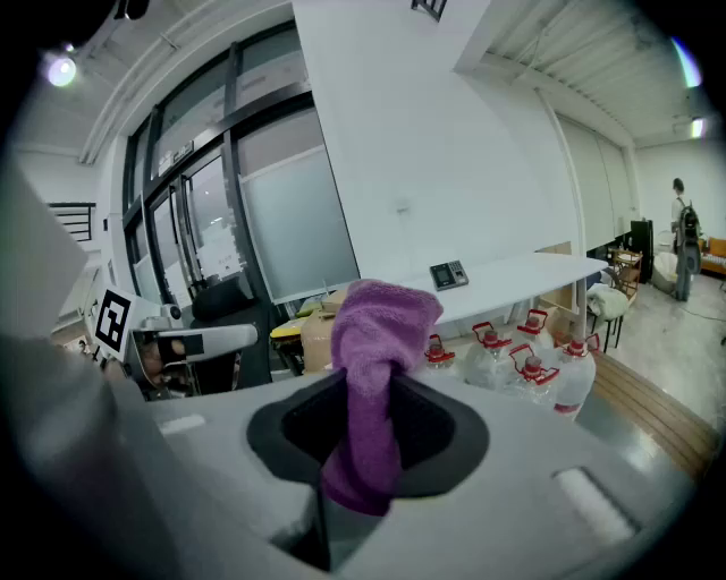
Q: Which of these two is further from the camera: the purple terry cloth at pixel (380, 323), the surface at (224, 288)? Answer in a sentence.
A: When the purple terry cloth at pixel (380, 323) and the surface at (224, 288) are compared by camera distance, the farther is the surface at (224, 288).
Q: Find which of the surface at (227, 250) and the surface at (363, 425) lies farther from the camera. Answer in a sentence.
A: Given the surface at (227, 250) and the surface at (363, 425), the farther one from the lens is the surface at (227, 250).
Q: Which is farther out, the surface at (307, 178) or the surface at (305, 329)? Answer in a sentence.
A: Of the surface at (307, 178) and the surface at (305, 329), the more remote from the camera is the surface at (307, 178).
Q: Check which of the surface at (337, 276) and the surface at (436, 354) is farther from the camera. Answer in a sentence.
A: Of the pair the surface at (337, 276) and the surface at (436, 354), the one farther out is the surface at (337, 276).
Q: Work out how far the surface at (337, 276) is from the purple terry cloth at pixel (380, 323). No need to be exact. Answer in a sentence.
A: A string stretched from the surface at (337, 276) to the purple terry cloth at pixel (380, 323) would measure 142 centimetres.
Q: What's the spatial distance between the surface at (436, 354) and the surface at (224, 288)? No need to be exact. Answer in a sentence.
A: A string stretched from the surface at (436, 354) to the surface at (224, 288) would measure 109 centimetres.
